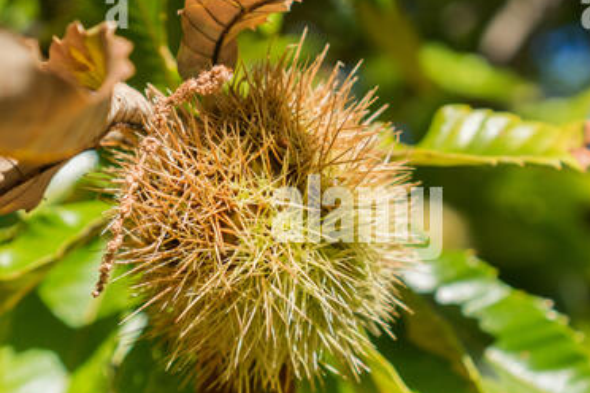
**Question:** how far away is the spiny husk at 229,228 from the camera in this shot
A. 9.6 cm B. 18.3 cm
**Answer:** B.

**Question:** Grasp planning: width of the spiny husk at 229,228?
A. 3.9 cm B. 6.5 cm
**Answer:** B.

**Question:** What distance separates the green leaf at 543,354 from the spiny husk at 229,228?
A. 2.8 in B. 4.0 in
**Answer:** B.

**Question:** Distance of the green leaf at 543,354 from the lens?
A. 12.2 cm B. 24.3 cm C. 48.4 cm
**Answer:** B.

